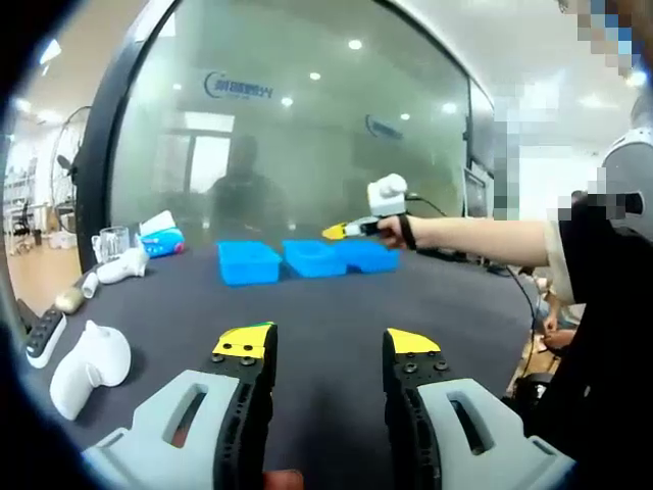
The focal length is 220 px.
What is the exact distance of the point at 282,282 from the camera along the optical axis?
0.430 m

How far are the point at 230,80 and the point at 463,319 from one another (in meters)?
0.887

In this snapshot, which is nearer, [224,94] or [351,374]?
[351,374]

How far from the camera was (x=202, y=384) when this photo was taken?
0.051 meters

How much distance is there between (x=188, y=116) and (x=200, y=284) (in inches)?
19.95

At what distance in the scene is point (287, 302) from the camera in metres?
0.348

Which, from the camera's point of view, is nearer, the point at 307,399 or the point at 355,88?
the point at 307,399

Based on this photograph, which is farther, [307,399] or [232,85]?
[232,85]

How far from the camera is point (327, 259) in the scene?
1.582ft

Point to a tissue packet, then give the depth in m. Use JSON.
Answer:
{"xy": [163, 240], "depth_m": 0.432}

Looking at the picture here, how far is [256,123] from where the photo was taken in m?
0.590

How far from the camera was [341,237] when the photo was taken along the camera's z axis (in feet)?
1.451

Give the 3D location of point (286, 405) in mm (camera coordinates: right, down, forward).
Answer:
(-42, 146, 144)

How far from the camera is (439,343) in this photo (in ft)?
0.821

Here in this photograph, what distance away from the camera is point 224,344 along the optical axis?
0.259ft

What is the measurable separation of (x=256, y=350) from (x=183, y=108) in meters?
0.721

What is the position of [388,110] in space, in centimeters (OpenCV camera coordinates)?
(24.6, -58.0, 84.3)

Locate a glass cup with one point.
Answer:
(107, 243)

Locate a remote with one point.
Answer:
(46, 338)

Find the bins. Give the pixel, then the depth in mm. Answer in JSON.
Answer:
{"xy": [250, 262], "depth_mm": 381}

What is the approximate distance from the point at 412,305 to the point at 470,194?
752 mm
